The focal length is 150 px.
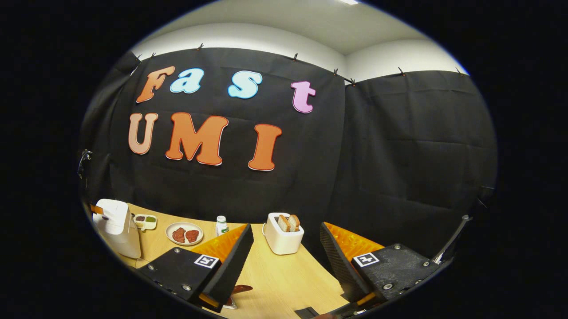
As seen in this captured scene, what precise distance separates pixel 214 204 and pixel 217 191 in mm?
103

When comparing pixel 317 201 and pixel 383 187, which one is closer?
pixel 383 187

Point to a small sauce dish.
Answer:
[145, 220]

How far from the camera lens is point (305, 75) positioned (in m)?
0.843

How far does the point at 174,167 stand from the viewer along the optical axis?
64.6 cm

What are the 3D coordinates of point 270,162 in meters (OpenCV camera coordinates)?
(-0.088, -0.001, 0.822)

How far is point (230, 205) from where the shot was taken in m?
0.784

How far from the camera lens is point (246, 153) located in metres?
0.778

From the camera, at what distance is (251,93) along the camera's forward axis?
0.735 metres

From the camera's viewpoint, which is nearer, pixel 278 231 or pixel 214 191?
pixel 278 231

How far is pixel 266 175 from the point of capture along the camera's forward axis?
2.721 ft

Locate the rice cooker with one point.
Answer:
(116,228)

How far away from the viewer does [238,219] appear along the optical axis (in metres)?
0.810

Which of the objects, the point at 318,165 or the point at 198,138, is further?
the point at 318,165

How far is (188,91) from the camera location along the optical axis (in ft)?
1.958

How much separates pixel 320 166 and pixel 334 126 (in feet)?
1.159

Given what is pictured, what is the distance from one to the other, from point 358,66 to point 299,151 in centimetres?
149.8

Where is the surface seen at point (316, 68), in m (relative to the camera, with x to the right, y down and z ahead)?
(0.243, -0.834, 0.866)

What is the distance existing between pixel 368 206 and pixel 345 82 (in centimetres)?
118.0
